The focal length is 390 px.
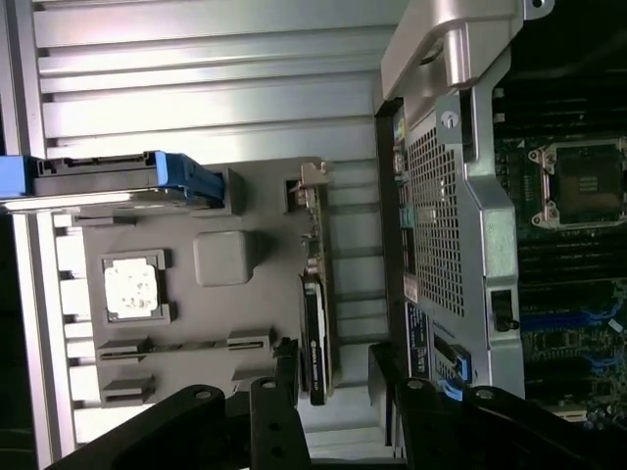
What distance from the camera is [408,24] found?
0.220 m

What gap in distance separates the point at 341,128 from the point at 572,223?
0.219 meters

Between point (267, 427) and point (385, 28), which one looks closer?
point (267, 427)

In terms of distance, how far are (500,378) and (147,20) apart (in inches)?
15.36

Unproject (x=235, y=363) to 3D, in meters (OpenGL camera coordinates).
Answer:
(-0.070, -0.113, -0.350)

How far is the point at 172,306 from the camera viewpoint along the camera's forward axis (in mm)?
345

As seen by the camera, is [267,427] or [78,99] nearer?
[267,427]

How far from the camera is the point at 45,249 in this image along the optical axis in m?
0.352

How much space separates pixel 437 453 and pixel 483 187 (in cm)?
14.8

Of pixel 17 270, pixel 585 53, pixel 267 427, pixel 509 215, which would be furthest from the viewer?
pixel 17 270

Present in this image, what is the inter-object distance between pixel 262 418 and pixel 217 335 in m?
0.275

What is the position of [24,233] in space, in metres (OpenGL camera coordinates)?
(-0.265, 0.006, -0.351)

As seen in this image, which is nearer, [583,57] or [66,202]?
[66,202]

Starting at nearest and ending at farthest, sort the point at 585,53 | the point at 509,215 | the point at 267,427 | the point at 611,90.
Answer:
the point at 267,427, the point at 509,215, the point at 585,53, the point at 611,90

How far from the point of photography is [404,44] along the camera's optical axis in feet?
0.755

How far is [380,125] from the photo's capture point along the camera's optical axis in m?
0.331

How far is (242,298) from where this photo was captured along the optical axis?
0.348 meters

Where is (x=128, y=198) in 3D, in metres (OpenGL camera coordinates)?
(-0.095, 0.021, -0.198)

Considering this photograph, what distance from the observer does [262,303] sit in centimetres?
34.9

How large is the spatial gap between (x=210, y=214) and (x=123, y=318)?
0.411ft

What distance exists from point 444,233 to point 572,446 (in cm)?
16.3

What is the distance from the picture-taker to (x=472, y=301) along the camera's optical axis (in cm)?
19.8

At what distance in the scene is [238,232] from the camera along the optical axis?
0.205m
